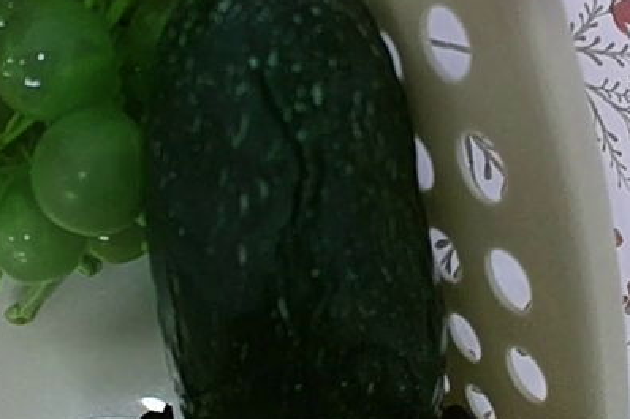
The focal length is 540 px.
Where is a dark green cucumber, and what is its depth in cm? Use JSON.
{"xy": [301, 312], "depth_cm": 5.7}
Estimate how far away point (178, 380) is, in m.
0.067
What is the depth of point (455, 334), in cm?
8.1
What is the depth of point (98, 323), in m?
0.115
